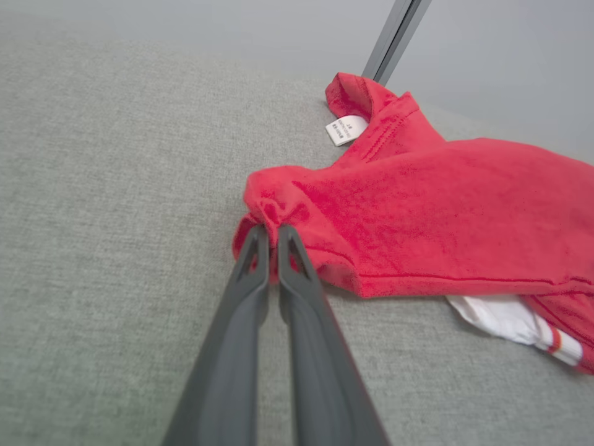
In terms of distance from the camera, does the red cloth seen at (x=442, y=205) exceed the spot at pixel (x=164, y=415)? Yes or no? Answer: yes
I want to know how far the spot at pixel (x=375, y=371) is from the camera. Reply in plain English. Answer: The camera is 0.125 m from the spot at pixel (x=375, y=371).
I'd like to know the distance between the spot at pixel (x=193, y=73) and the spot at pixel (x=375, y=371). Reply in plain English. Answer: Straight line: 0.254 m.
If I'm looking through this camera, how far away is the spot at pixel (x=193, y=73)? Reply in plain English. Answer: 0.249 m, roughly.
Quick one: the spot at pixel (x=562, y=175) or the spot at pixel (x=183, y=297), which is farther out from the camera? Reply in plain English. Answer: The spot at pixel (x=562, y=175) is more distant.
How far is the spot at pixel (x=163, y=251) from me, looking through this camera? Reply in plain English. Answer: Around 0.129 m.
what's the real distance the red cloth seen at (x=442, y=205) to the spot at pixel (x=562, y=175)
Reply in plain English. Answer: approx 0.087 m
